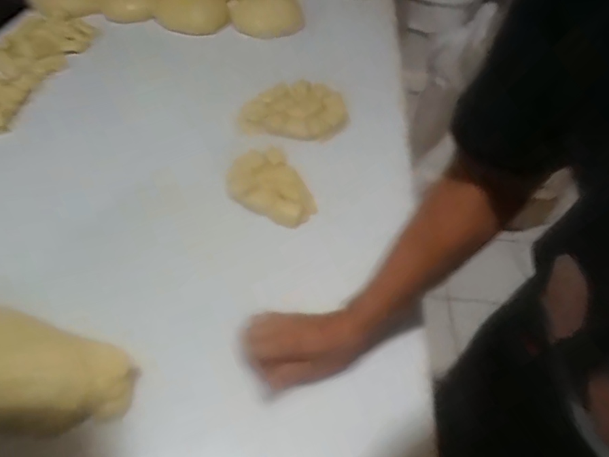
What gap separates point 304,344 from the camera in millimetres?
483

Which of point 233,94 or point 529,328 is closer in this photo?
point 529,328

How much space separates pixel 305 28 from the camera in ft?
4.050

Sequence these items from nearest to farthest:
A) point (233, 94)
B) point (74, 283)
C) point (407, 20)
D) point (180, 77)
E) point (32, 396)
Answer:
point (32, 396) → point (74, 283) → point (180, 77) → point (233, 94) → point (407, 20)

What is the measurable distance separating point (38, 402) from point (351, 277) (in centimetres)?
63.7

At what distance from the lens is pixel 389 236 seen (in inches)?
35.62

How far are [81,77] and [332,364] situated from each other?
964 mm

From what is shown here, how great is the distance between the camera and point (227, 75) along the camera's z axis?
1240 millimetres

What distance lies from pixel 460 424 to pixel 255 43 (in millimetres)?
1086

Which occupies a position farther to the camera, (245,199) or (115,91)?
(115,91)

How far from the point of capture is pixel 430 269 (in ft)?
1.578

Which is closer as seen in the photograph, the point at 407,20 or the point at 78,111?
the point at 78,111

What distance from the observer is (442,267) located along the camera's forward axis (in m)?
0.478

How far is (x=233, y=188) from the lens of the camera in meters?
0.697

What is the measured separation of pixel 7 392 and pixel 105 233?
0.628m

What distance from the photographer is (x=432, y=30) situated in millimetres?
1602

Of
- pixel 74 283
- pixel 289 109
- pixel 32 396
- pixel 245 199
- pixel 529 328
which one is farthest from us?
pixel 74 283

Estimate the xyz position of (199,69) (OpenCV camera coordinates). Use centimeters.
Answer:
(-29.3, -44.4, 117.7)

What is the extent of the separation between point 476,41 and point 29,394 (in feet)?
5.266

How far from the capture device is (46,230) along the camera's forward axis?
86.8 centimetres

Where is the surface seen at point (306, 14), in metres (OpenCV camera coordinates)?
(0.004, -0.618, 1.230)

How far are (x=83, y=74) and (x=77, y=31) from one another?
0.389 ft

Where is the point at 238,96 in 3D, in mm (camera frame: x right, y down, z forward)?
(-205, -412, 1320)
